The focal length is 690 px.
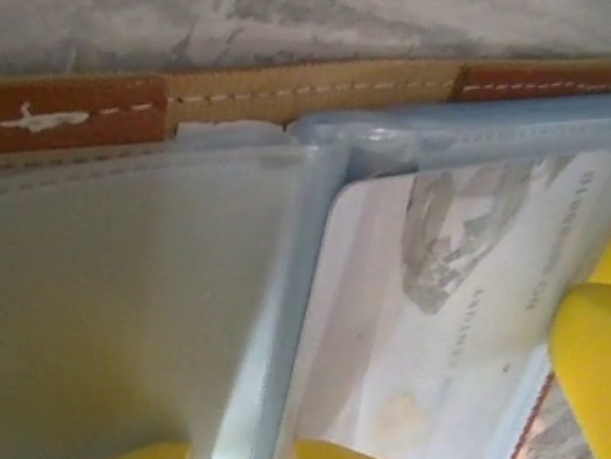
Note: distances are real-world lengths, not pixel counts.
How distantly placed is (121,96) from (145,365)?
1.22 inches

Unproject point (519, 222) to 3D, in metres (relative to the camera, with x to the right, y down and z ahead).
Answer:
(0.032, -0.001, 0.107)

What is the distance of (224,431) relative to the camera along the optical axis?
0.295ft

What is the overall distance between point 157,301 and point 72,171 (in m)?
0.018

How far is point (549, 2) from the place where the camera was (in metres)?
0.098

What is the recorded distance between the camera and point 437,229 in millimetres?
95

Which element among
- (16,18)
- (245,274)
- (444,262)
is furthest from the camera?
(444,262)

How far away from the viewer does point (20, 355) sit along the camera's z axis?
6.7 cm

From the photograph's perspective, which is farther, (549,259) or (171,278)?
(549,259)

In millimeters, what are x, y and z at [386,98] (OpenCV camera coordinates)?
(10, -16, 87)

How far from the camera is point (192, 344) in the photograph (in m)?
0.079

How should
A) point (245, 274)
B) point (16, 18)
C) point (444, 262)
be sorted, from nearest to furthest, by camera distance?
point (16, 18) < point (245, 274) < point (444, 262)

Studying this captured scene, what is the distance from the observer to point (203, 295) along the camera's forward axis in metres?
0.077

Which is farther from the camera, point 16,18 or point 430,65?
point 430,65

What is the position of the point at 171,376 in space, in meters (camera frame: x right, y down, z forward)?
(-0.016, 0.017, 0.080)

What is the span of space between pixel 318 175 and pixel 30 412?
0.041 meters

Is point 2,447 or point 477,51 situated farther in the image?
point 477,51

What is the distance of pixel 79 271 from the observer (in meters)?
0.067

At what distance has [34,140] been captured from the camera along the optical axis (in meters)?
0.060

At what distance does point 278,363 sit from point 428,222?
27mm

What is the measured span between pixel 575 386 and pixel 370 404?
0.125 ft

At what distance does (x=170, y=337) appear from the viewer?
77 mm

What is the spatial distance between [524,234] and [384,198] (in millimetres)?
34
